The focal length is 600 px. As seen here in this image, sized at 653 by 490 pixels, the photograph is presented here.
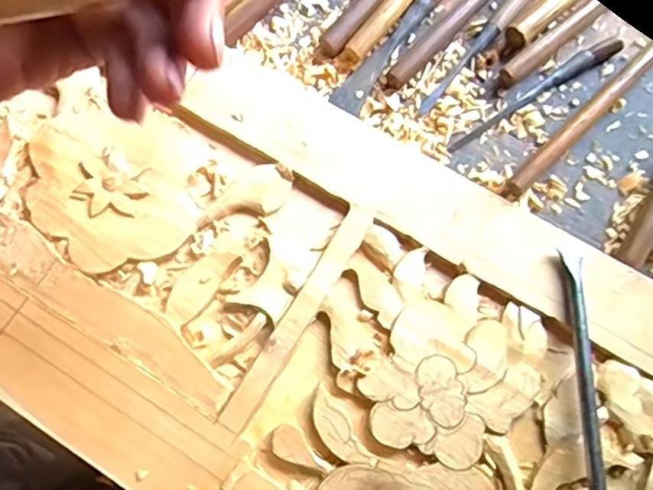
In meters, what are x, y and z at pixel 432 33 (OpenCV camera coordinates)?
(0.078, -0.156, 0.442)

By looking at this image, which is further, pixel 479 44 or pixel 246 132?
pixel 479 44

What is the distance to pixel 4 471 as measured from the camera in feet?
1.50

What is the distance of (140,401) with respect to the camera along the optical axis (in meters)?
0.34

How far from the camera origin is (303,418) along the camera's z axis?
0.34m

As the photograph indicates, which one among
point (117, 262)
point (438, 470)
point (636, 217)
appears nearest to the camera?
point (438, 470)

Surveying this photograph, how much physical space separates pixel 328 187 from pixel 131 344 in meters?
0.15

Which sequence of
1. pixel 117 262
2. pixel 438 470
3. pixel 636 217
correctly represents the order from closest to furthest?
1. pixel 438 470
2. pixel 117 262
3. pixel 636 217

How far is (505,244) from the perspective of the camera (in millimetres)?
355

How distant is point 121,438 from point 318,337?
124mm

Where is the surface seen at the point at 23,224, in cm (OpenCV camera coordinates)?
(-18.8, -1.3, 37.1)

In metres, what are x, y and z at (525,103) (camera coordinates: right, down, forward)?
(0.146, -0.103, 0.438)

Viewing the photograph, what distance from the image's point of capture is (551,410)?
13.16 inches

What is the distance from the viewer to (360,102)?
44.2cm

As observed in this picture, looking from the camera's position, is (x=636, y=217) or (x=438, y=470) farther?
(x=636, y=217)

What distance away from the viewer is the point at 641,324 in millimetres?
342

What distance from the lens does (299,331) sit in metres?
0.35

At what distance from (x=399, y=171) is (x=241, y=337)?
14.1 centimetres

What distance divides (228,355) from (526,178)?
9.22 inches

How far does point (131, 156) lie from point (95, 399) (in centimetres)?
15.0

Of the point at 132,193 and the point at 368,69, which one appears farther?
the point at 368,69

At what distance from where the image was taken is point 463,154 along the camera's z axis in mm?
431

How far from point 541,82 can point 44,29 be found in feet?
1.13
